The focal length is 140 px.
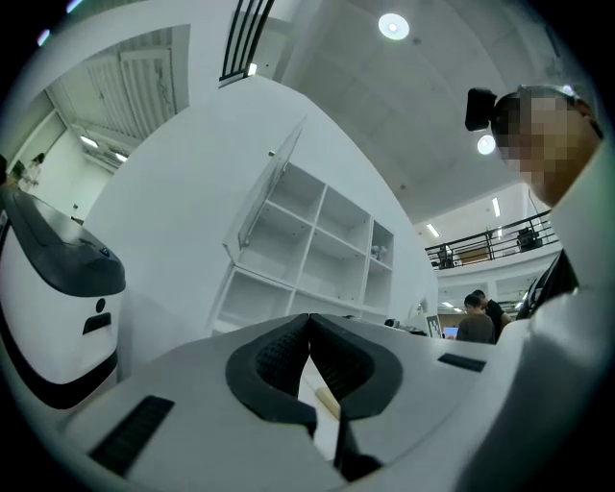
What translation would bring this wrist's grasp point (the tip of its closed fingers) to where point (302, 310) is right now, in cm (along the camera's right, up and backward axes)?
(-5.0, -38.8, -79.6)

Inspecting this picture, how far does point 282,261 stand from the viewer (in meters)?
0.891

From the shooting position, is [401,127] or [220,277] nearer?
[220,277]

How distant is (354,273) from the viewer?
935 mm

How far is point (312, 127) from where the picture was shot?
4.656 ft

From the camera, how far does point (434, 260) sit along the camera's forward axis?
163.94 inches

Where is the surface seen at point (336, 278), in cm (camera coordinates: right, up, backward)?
(20.7, -25.1, -104.2)

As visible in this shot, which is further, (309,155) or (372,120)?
(372,120)

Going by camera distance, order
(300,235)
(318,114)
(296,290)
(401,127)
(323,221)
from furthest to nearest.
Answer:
(401,127) > (318,114) > (323,221) > (300,235) > (296,290)

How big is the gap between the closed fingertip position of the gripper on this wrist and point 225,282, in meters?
0.545

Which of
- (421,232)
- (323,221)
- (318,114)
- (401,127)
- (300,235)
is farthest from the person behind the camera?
(421,232)

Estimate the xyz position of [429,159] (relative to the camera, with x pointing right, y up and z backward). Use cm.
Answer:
(406.3, 284.8, -364.6)

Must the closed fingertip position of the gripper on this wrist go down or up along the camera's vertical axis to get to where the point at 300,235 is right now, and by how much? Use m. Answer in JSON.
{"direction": "up", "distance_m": 0.105}

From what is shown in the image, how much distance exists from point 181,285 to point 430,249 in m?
5.899

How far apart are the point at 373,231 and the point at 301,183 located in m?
0.671

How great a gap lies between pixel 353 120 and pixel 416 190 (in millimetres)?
3526

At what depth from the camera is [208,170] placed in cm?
82.0

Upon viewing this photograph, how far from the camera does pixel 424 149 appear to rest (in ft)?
11.391

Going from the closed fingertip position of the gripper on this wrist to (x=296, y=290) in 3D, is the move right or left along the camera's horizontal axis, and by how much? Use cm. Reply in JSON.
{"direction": "left", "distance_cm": 6.7}

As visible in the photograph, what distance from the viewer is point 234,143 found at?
3.107ft

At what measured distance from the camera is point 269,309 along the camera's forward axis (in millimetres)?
795

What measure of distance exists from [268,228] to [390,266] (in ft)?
3.035

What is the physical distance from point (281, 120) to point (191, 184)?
3.713ft

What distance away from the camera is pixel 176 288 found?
0.602 meters

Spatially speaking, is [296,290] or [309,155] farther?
[309,155]

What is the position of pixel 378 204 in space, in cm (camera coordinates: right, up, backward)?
(81.6, 47.1, -157.9)

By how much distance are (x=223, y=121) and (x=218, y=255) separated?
1.198 meters
